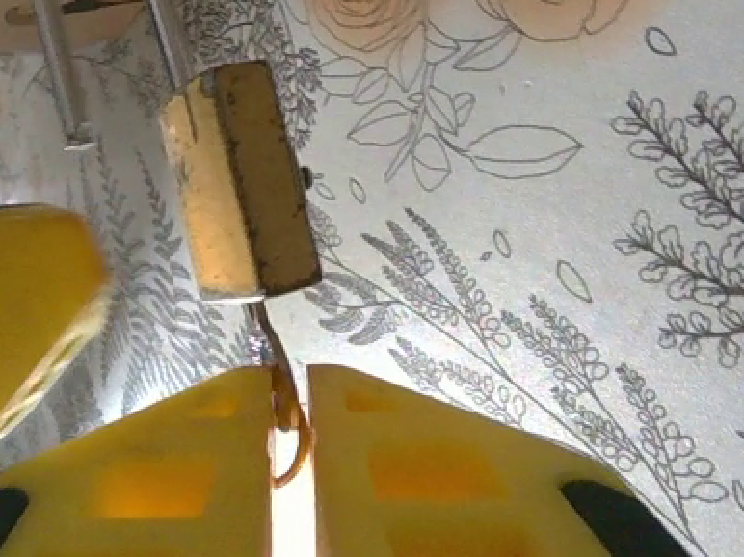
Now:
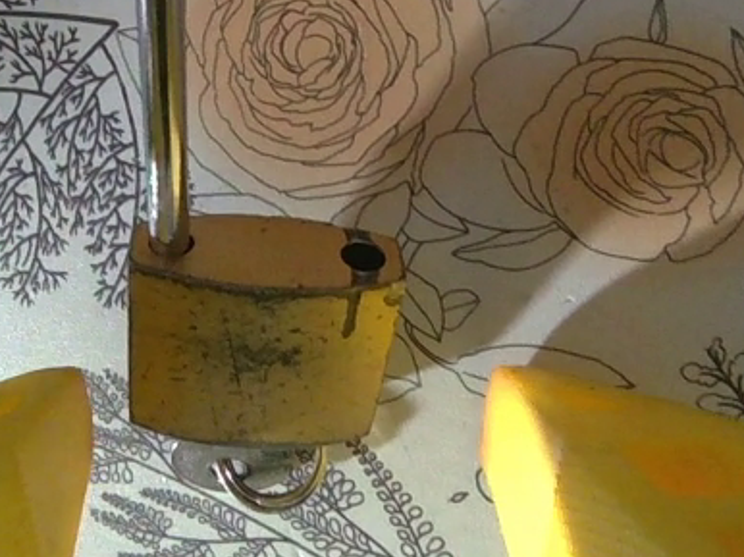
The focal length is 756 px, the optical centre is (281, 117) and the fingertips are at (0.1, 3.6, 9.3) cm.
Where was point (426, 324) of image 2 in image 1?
[447, 124]
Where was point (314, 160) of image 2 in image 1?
[372, 22]
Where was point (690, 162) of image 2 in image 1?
out of view
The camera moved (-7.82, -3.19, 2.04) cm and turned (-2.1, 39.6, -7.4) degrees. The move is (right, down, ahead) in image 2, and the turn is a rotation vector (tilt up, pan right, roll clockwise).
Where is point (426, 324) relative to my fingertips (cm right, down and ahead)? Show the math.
Match in image 1: (447, 124)
Lens distortion: small
With the camera's turn undone = (447, 124) rotated by (2.1, -39.6, 7.4) degrees = (-107, 81)
Disparity in x = -107 - 426 = -533 px
Pixels from centre = -107 - 281 = -388 px
Depth = (focal length * move right - pixels from centre * move ahead) / disparity = (756 * (-7.82) - (-388) * 2.04) / (-533) = (-5911.92 - (-791.52)) / (-533) = -5120.4 / (-533) = 9.6 cm
Right of the camera = (x - centre x) * depth / focal length = (426 - 281) * 9.6 / 756 = 1.8 cm
Down from the camera = (y - centre y) * depth / focal length = (324 - 117) * 9.6 / 756 = 2.6 cm
From the fingertips = (right, down, depth) - fingertips = (1.8, 2.6, 9.6) - (0.1, 3.6, 9.3) = (1.7, -1.0, 0.3) cm
Between the fingers? maybe
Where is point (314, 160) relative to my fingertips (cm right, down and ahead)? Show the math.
Match in image 1: (372, 22)
Lens distortion: small
With the camera's turn undone = (372, 22) rotated by (2.1, -39.6, 7.4) degrees = (-187, -51)
Disparity in x = -187 - 314 = -501 px
Pixels from centre = -187 - 281 = -468 px
Depth = (focal length * move right - pixels from centre * move ahead) / disparity = (756 * (-7.82) - (-468) * 2.04) / (-501) = (-5911.92 - (-954.72)) / (-501) = -4957.2 / (-501) = 9.9 cm
Right of the camera = (x - centre x) * depth / focal length = (314 - 281) * 9.9 / 756 = 0.4 cm
Down from the camera = (y - centre y) * depth / focal length = (160 - 117) * 9.9 / 756 = 0.6 cm
From the fingertips = (right, down, depth) - fingertips = (0.4, 0.6, 9.9) - (0.1, 3.6, 9.3) = (0.3, -3.0, 0.6) cm
Between the fingers? no
